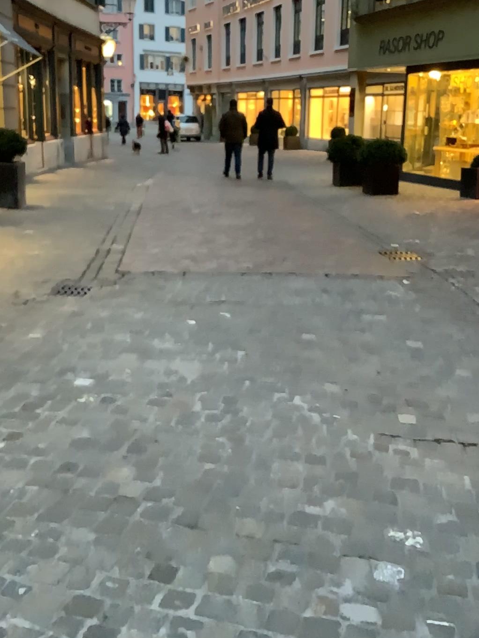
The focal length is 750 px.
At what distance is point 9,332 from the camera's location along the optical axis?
4483 millimetres

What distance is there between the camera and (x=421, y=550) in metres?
2.35

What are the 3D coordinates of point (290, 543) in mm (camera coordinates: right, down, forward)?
(158, 689, 2369)

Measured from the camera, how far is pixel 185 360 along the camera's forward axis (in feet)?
13.0

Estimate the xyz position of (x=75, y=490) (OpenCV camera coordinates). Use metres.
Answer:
(-0.56, 0.59, 2.65)

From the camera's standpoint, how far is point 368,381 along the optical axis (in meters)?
3.78

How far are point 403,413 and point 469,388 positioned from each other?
532 mm

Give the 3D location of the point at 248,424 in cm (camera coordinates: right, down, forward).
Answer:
(4, 44, 323)

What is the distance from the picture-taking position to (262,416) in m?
3.31

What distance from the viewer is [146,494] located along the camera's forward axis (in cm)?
264

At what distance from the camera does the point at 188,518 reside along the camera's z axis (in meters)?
2.49

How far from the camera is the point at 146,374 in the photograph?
377 cm

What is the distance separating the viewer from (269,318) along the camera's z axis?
4.78 meters
